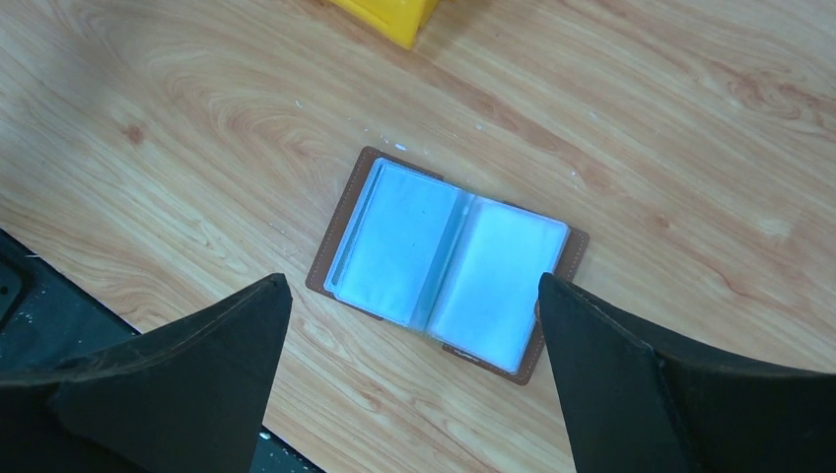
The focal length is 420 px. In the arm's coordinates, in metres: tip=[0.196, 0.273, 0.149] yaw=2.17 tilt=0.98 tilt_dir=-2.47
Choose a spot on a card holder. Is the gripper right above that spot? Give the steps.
Card holder: pixel (444, 261)
Spot straight below the gripper: (426, 281)
Offset right in the image ≈ 0.011 m
Offset up in the image ≈ 0.012 m
Image right, in the arm's axes = (cos(yaw), sin(yaw)) = (cos(2.17), sin(2.17)) = (-0.564, 0.826)
Image up, in the arm's axes = (-sin(yaw), cos(yaw)) = (-0.826, -0.564)
Move = offset right × image right + offset up × image up = 0.011 × (-0.564, 0.826) + 0.012 × (-0.826, -0.564) = (-0.016, 0.002) m
Goal = tip + move = (0.196, 0.273) + (-0.016, 0.002) = (0.180, 0.275) m
Distance to move = √((-0.016)² + 0.002²) = 0.016 m
Lined up (within 0.02 m)? 0.016 < 0.02, so yes
